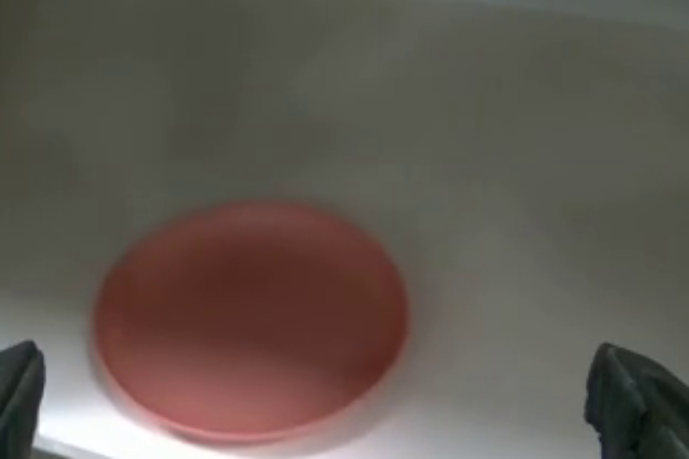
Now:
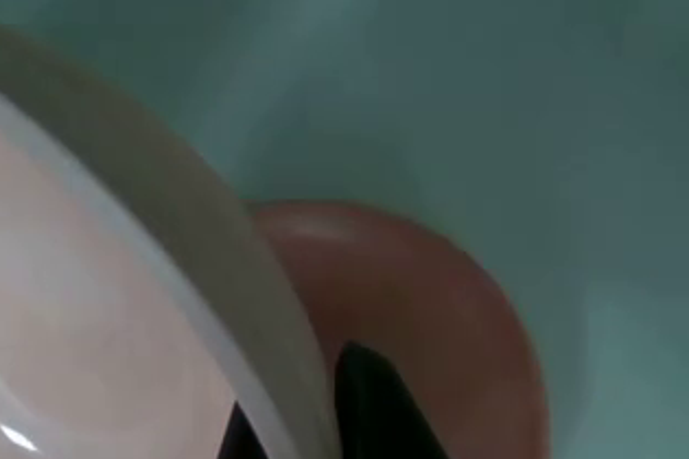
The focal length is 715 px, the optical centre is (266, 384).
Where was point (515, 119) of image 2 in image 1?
[439, 193]
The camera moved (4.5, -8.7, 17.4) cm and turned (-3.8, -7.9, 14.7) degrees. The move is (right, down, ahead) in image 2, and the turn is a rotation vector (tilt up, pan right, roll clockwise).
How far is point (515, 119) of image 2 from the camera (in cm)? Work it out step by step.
Same point in image 1: (439, 193)
Lens distortion: small
With the camera's turn undone = (439, 193) rotated by (3.8, 7.9, -14.7) degrees = (487, 79)
Disparity in y = 79 - 119 = -40 px
Pixels from centre = 79 - 384 = -305 px
Depth = (focal length * move down - pixels from centre * move ahead) / disparity = (715 * (-8.7) - (-305) * 17.4) / (-40) = (-6220.5 - (-5307)) / (-40) = -913.5 / (-40) = 22.8 cm
